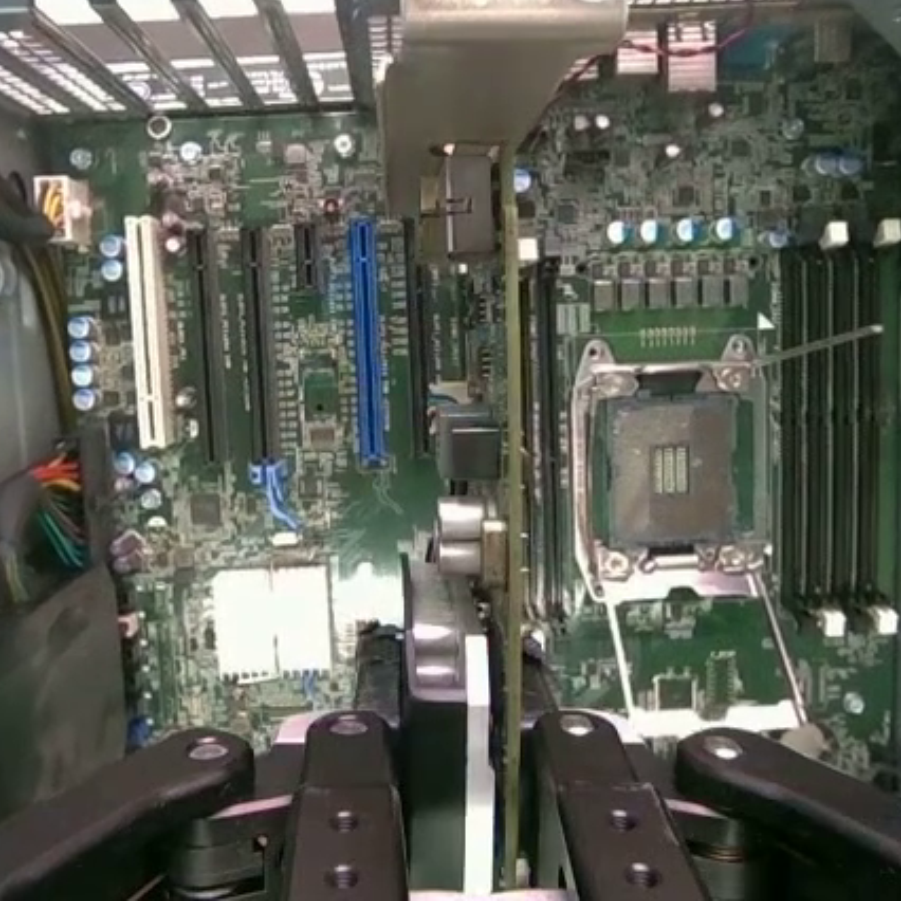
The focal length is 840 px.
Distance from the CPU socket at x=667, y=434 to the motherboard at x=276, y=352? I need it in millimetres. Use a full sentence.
distance from the motherboard at x=276, y=352 to the CPU socket at x=667, y=434 is roughly 154 mm
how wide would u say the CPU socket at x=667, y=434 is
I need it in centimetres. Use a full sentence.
To grasp the CPU socket at x=667, y=434, the gripper must open about 7.6 cm.
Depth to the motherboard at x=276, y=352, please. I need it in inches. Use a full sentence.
The distance from the camera to the motherboard at x=276, y=352 is 12.6 in.
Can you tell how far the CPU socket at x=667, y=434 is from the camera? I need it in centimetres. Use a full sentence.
Relative to the camera, the CPU socket at x=667, y=434 sits at a depth of 32.2 cm.
